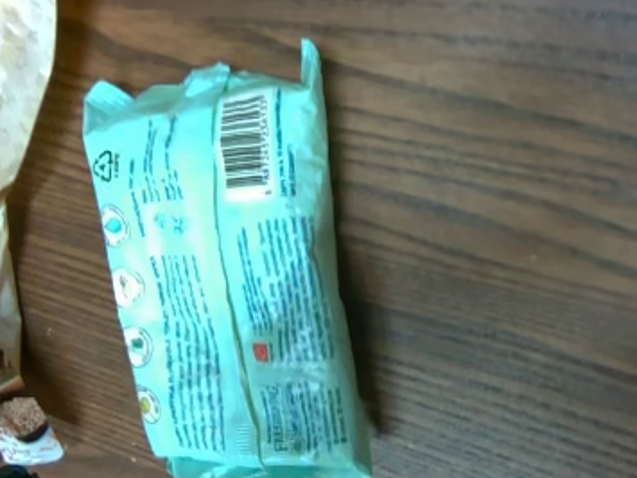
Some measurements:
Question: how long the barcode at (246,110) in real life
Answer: about 0.024 m

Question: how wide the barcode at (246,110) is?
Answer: about 0.014 m

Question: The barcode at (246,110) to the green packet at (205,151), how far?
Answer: about 0.016 m

